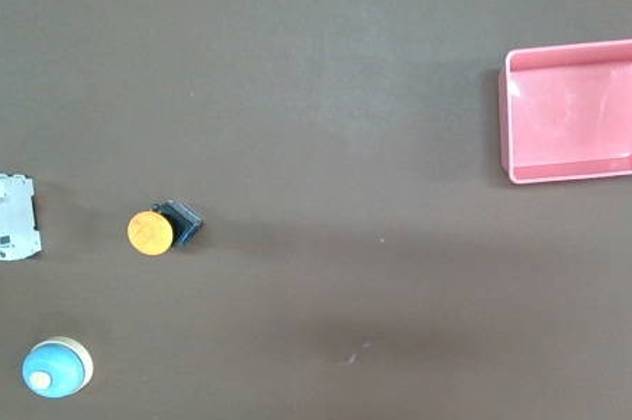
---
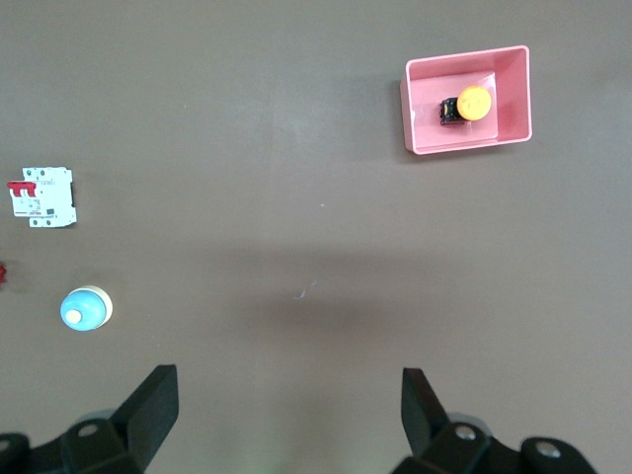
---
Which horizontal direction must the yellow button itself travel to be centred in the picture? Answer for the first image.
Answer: right
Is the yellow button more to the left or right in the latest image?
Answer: right
